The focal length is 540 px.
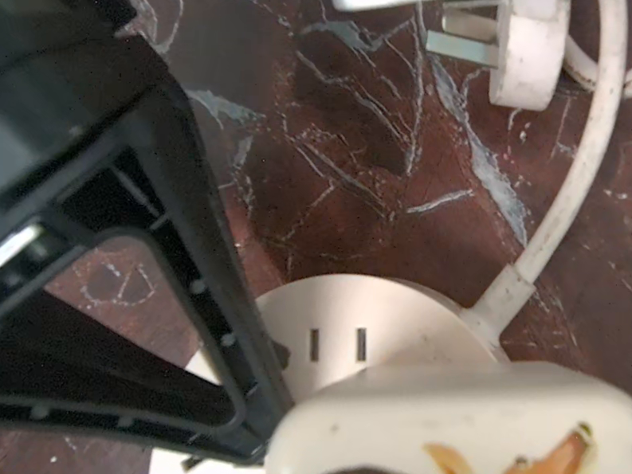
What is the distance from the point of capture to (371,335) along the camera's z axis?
0.138 m

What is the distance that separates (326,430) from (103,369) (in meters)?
0.072

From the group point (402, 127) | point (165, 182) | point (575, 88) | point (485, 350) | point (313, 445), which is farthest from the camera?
point (402, 127)

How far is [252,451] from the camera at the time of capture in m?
0.138

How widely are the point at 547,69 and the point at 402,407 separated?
0.102 m

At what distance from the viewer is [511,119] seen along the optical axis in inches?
6.33

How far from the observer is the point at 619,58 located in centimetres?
13.9

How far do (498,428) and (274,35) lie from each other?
15.9 cm

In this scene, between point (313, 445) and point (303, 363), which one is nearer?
point (313, 445)

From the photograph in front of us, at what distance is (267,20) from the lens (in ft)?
0.650

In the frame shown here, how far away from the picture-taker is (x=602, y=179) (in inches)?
5.81

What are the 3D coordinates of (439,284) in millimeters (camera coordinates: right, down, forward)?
(39, 14, 164)

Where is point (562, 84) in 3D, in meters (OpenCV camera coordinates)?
(0.077, -0.045, 0.156)

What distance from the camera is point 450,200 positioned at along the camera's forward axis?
165 millimetres

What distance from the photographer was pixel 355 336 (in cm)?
14.0

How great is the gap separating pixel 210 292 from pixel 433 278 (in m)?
0.074

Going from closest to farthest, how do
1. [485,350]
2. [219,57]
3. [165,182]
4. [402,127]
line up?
[165,182]
[485,350]
[402,127]
[219,57]

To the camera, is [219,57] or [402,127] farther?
[219,57]

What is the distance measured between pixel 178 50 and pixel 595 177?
151mm

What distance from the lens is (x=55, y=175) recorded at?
9.3cm

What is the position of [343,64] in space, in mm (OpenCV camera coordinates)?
(10, -55, 185)

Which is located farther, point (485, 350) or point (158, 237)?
point (485, 350)

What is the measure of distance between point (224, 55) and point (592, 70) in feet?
0.414
